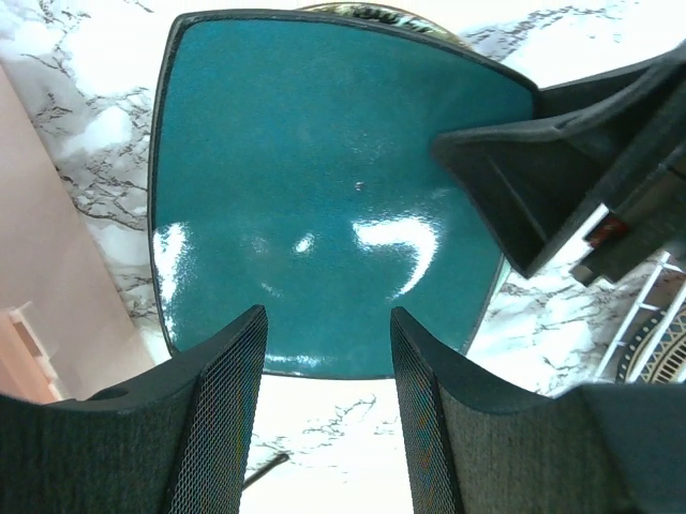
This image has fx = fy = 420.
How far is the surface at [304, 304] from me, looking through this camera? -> about 23.1 centimetres
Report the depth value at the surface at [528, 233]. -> about 18.1 centimetres
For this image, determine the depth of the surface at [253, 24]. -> about 17.5 centimetres
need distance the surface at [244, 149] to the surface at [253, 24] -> about 5.3 centimetres
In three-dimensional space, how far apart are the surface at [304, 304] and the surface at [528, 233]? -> about 11.9 centimetres
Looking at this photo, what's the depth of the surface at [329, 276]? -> about 22.9 centimetres
